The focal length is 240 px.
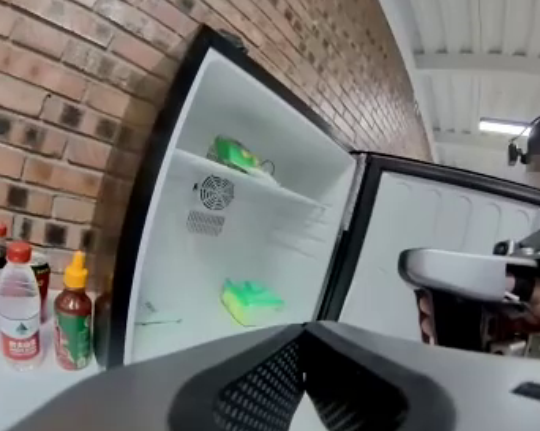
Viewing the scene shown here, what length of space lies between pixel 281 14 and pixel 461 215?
2.668ft

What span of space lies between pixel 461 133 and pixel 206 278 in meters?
3.80

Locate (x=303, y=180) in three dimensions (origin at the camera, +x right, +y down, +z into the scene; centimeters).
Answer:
(8.3, -8.5, 57.6)

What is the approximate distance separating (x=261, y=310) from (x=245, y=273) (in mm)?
147

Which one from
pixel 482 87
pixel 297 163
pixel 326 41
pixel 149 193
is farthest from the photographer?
pixel 482 87

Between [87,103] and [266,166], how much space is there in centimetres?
42.6

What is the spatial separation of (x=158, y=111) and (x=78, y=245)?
42.9cm

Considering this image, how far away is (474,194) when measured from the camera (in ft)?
1.16

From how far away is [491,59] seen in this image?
1322mm

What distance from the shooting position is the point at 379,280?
0.43m

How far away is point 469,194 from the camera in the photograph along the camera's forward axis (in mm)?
360

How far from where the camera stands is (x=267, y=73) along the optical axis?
28.9 cm

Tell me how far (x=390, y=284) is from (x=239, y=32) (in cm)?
76.0

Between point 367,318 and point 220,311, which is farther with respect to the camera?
point 220,311

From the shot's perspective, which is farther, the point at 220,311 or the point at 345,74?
the point at 345,74

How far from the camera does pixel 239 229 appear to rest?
1.901ft

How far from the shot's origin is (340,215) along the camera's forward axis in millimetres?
494

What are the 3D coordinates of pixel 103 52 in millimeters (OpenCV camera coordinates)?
(-357, -331, 391)

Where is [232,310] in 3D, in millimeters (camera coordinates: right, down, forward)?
(-82, 204, 501)

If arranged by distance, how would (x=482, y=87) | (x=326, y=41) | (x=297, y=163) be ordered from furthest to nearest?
(x=482, y=87) → (x=326, y=41) → (x=297, y=163)

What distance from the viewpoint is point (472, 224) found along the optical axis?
352mm

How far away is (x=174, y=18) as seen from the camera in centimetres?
45.9

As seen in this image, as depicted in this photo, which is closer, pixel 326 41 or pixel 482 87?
pixel 326 41
